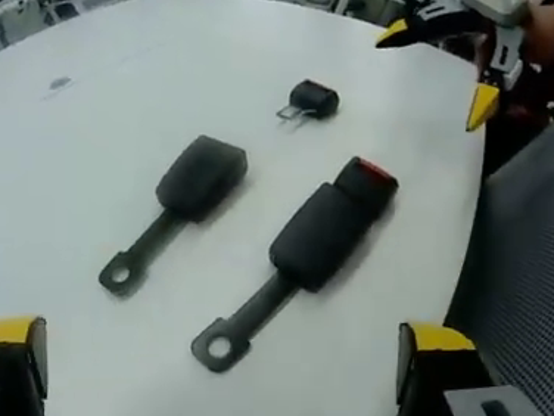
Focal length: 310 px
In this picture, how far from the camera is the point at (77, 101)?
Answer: I'd say 0.339 meters.
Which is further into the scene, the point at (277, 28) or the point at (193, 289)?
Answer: The point at (277, 28), it's more distant.
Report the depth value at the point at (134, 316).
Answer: Its depth is about 0.183 meters.
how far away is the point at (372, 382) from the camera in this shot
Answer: 0.173 meters, roughly.
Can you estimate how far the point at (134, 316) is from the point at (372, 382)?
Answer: Straight line: 0.161 meters.
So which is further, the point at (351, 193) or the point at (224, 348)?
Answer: The point at (351, 193), by depth.
